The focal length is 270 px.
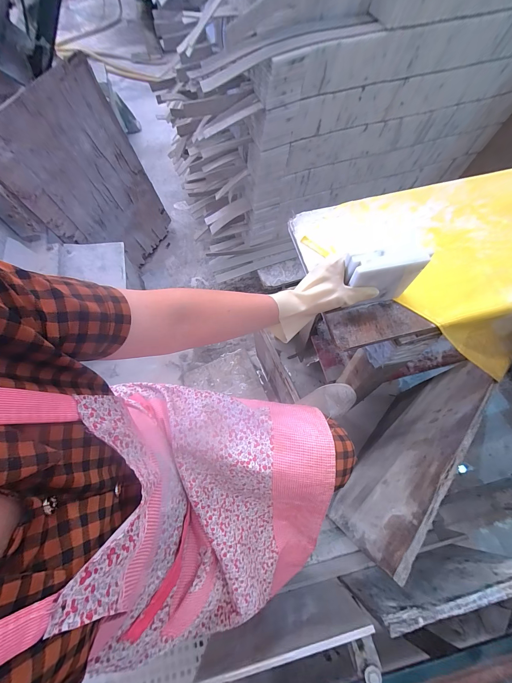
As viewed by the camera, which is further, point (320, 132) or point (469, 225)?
point (320, 132)

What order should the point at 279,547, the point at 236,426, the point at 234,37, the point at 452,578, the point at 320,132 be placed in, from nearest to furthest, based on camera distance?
the point at 236,426 < the point at 279,547 < the point at 452,578 < the point at 234,37 < the point at 320,132

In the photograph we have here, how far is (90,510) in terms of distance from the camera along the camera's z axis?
22.1 cm

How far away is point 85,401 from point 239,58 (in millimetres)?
928

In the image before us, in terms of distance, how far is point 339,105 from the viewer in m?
0.827

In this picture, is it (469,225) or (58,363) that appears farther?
(469,225)

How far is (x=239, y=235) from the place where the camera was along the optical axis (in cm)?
124.6

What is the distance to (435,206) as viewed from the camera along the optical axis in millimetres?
544

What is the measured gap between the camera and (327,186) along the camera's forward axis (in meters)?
1.064

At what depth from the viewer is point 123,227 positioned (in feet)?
4.413

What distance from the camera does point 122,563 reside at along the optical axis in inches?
8.94

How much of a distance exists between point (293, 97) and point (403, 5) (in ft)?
1.009

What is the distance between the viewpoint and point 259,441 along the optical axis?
0.352 m

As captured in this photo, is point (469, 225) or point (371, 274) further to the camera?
point (469, 225)

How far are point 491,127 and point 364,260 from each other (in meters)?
1.275

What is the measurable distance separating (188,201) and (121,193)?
0.316 m

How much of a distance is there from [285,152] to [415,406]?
929mm

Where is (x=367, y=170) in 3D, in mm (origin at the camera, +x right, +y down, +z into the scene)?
(436, -668, 1053)

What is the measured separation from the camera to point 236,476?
355 millimetres

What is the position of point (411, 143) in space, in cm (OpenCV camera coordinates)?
(58.9, -75.0, 102.0)

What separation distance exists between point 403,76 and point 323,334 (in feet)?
2.656

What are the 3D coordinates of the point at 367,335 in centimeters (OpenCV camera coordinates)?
(17.9, -0.9, 43.2)

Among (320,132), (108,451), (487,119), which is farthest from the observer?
(487,119)
